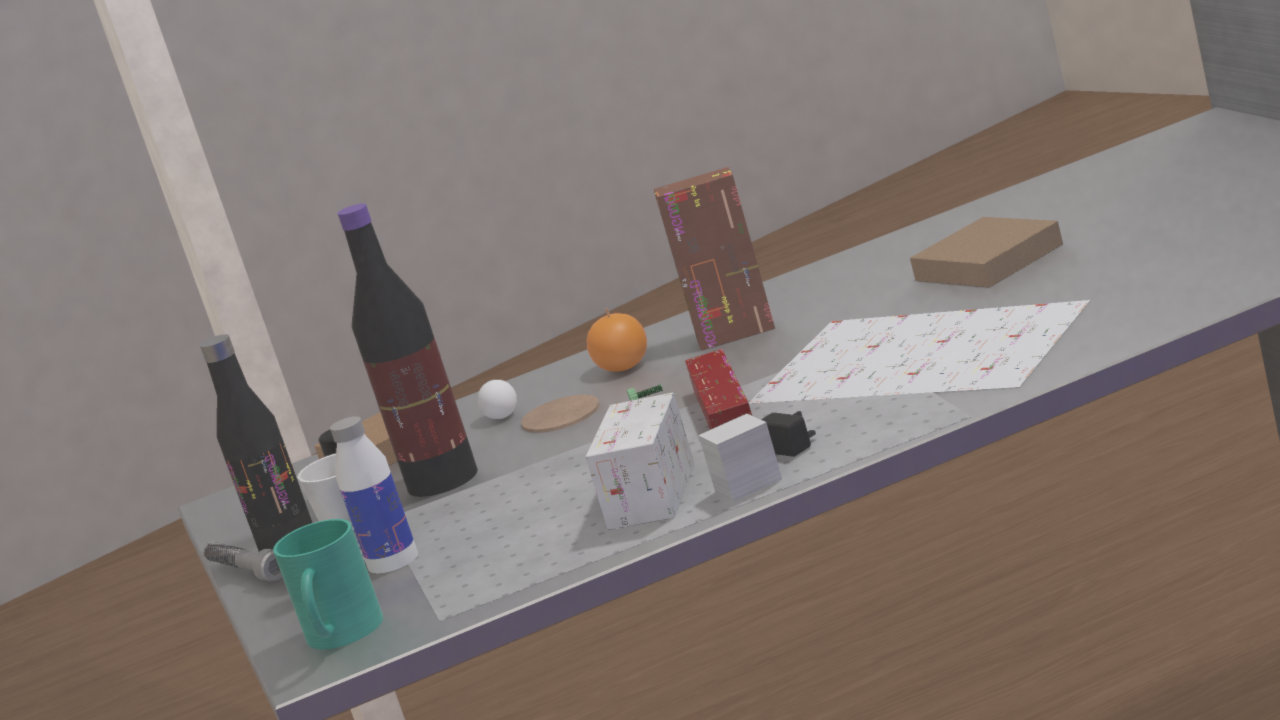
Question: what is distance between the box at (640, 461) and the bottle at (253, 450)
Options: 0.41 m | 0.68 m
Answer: 0.41 m

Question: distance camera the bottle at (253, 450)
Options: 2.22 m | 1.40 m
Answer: 2.22 m

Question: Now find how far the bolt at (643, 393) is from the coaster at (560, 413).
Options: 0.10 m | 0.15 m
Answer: 0.10 m

